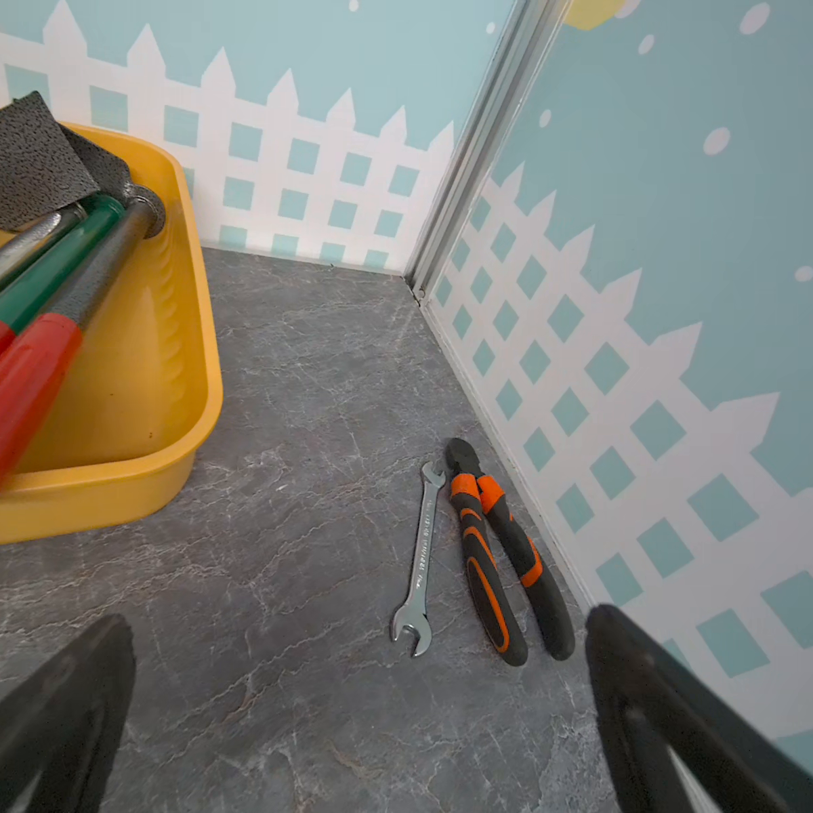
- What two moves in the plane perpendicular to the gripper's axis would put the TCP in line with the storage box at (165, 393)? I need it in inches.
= left by 5.3; down by 2.2
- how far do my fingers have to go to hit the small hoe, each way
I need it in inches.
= left by 10.5; up by 3.0; forward by 12.6
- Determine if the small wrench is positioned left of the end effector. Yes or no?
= No
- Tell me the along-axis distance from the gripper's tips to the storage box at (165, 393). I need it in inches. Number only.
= 8.8
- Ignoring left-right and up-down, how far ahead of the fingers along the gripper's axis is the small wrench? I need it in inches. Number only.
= 6.3
